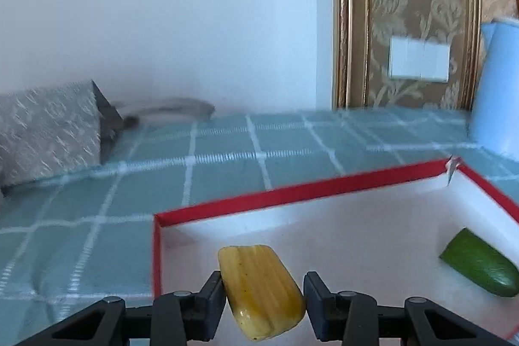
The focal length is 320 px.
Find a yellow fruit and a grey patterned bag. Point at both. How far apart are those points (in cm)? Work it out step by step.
Yellow fruit: at (266, 302), depth ≈ 12.2 cm
Grey patterned bag: at (44, 132), depth ≈ 35.3 cm
Gap in the image plane ≈ 33.1 cm
Depth gap = 35.3 - 12.2 = 23.1 cm
Distance = √(gap in the image plane² + depth gap²) = √(33.1² + 23.1²) = 40.4 cm
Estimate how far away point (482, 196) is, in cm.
27.8
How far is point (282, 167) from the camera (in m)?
0.382
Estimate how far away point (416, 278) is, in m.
0.220
